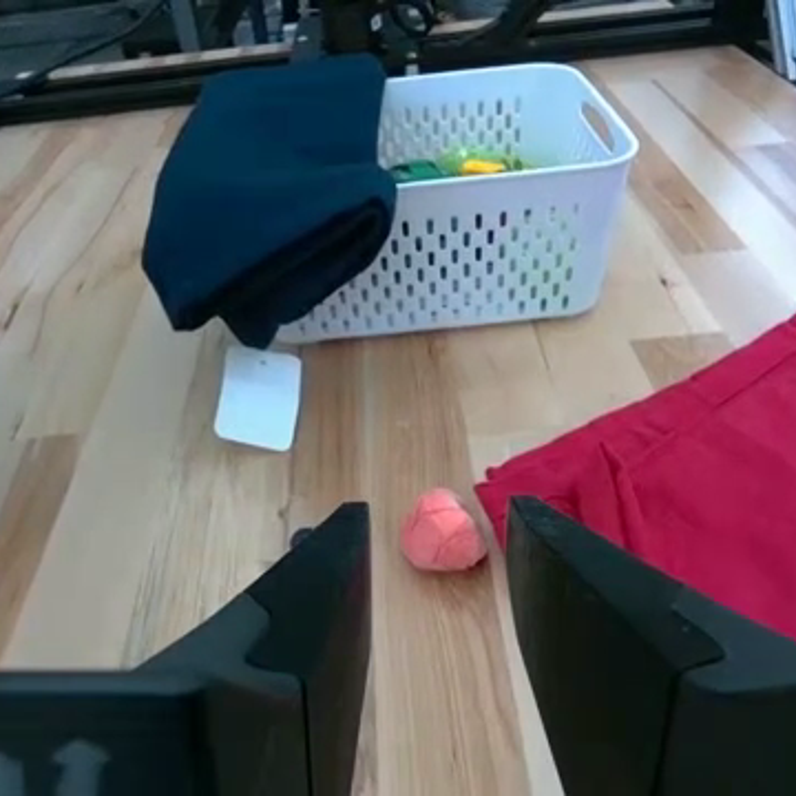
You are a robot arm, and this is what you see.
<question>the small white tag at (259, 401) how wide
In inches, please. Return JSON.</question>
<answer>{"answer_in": 1.4}</answer>
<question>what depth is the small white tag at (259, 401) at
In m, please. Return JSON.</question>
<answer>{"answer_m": 0.324}</answer>
